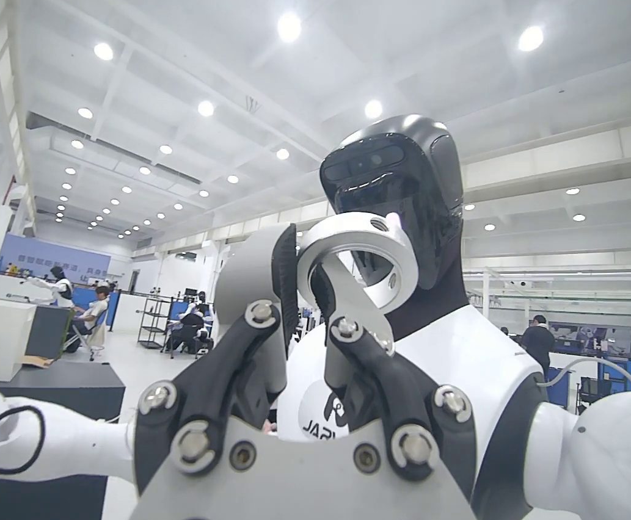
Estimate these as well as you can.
The actual distance between the metal collar near (x=377, y=244) and the spot at pixel (x=444, y=317) is close to 0.3 m.
A straight line from the spot at pixel (x=327, y=36) to the spot at pixel (x=66, y=175) would be 6.7 m long.
Seen from the camera, the spot at pixel (x=568, y=229) lies at a depth of 5.7 m.
The real-world distance between the spot at pixel (x=526, y=39) and the spot at pixel (x=512, y=75) is approximately 0.5 m.
Of the spot at pixel (x=512, y=75) and the metal collar near (x=377, y=244), the one in front from the camera's view is the metal collar near (x=377, y=244).
From the lens, the spot at pixel (x=66, y=175) is about 6.3 m away.
The spot at pixel (x=327, y=36) lies at roughly 3.5 m from the camera.
